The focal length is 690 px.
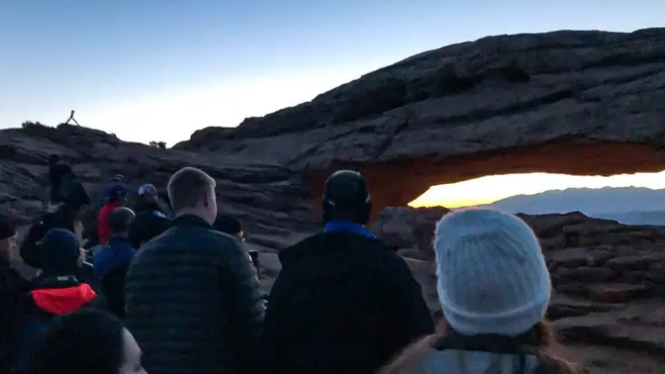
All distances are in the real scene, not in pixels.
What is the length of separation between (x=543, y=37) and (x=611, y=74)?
1.91m

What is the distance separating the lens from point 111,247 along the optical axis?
4.30m

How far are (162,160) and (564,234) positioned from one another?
30.1 feet

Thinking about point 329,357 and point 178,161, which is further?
point 178,161

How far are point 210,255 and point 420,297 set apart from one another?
37.4 inches

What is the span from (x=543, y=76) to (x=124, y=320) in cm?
1264

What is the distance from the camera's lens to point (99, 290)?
13.6 ft

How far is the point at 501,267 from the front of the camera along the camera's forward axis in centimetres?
154

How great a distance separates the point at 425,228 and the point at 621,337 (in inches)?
185

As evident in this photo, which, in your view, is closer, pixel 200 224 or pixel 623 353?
pixel 200 224

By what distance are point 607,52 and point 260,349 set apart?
12.9 meters

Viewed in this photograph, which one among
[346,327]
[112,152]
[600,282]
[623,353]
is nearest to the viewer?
[346,327]

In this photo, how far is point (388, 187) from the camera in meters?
17.3

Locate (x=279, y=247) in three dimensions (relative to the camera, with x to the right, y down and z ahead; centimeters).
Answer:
(-105, 120, 1371)

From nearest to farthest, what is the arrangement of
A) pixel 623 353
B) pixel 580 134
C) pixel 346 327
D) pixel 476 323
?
pixel 476 323, pixel 346 327, pixel 623 353, pixel 580 134

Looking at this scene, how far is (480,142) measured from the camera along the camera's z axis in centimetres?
1421

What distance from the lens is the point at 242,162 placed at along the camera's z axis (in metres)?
17.1

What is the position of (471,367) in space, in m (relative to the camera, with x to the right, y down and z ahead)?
(0.30, 0.39, 1.49)

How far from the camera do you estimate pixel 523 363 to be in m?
1.47

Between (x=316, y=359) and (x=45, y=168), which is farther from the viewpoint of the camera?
(x=45, y=168)

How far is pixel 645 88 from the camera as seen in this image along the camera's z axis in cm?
1285

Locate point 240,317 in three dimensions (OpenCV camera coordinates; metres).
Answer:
(-0.41, 0.58, 3.10)

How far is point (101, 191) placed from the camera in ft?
45.8
